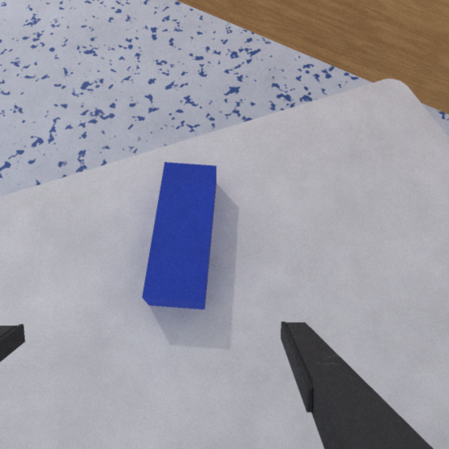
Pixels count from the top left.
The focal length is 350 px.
How much does the wrist need to advance for the fingertips to be even with the block?
1: 13 cm
2: 20 cm
3: 8 cm
4: 32 cm
1
For alignment with the point at (90, 336), is a left correction of the hand required?
1: Yes
2: No
1
Which one is the hand closer to, the point at (353, 350) or the point at (106, 296)?
1: the point at (106, 296)
2: the point at (353, 350)
1
Tool tip moves 20 cm along its heading. Still short of the point at (90, 336) afterwards?
1: No
2: Yes
1
